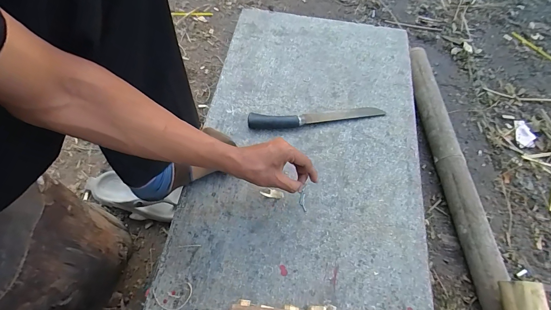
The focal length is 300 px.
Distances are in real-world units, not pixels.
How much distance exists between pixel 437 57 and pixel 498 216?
61.5cm

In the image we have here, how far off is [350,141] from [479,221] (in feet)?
1.42

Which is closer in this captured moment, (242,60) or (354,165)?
(354,165)

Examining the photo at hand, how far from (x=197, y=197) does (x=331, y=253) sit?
0.848ft

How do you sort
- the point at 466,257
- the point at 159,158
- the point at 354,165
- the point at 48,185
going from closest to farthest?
the point at 159,158, the point at 48,185, the point at 354,165, the point at 466,257

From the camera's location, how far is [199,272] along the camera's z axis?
489 mm

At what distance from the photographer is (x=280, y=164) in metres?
0.44

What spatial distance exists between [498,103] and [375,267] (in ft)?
2.90

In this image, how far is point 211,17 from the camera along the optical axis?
121.2cm

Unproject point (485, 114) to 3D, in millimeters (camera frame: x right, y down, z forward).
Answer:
(714, -139, 1015)

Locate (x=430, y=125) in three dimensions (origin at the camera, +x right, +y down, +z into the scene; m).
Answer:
(0.490, -0.094, 0.943)

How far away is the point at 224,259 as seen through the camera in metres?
0.50

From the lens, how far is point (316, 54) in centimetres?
73.9

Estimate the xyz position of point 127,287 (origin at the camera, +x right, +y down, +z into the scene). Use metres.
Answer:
(-0.357, 0.319, 0.719)

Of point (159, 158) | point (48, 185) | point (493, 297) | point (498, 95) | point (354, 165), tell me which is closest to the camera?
point (159, 158)

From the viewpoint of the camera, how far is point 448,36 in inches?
46.92

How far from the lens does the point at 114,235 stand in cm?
67.6

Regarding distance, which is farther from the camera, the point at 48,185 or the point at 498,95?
the point at 498,95

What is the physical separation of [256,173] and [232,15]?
101.8 centimetres

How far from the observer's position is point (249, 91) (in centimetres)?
67.7

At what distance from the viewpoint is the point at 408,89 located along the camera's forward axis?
0.69 metres

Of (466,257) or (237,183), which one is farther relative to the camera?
(466,257)

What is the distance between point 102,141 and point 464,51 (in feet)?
4.21
